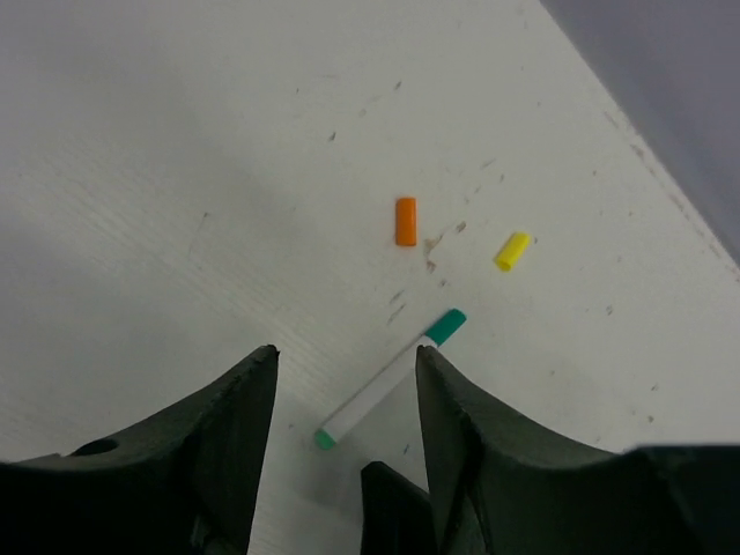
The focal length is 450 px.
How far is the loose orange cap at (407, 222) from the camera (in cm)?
29.4
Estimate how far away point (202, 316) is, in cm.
23.4
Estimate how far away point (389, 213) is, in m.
0.287
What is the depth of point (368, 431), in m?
0.272
